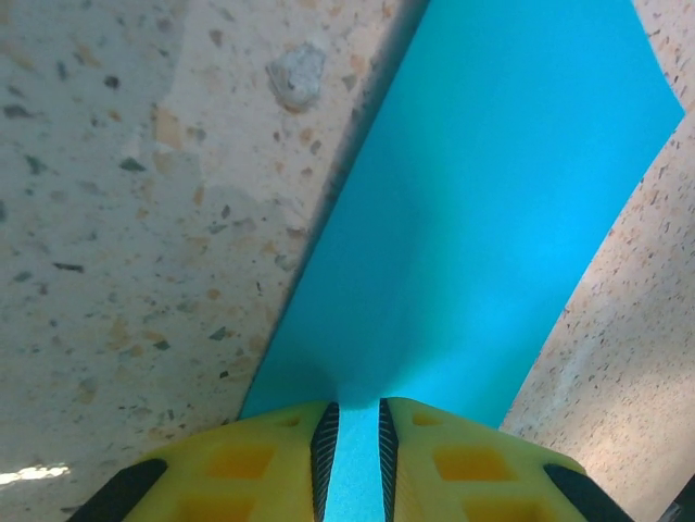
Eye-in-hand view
[INFO] depth order point (x=485, y=48) vs point (x=644, y=112) - farther: point (x=644, y=112)
[INFO] more remote of point (x=323, y=458) and point (x=95, y=338): point (x=323, y=458)
[INFO] point (x=605, y=39) camera range (inches): 3
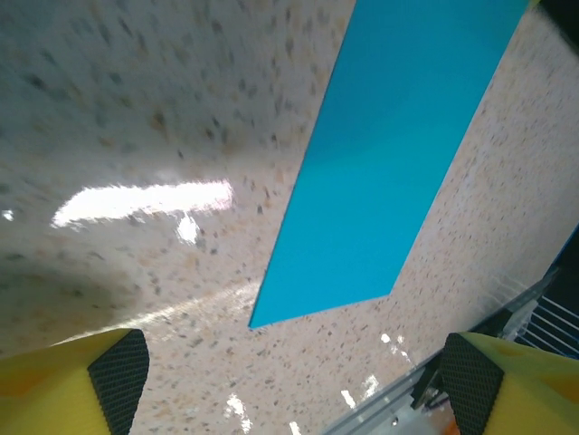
[INFO] depth order point (x=268, y=19) vs point (x=308, y=248) - farther: point (x=308, y=248)
[INFO] more remote of point (x=185, y=390) and point (x=26, y=387): point (x=185, y=390)
[INFO] point (x=267, y=295) camera range (inches): 5
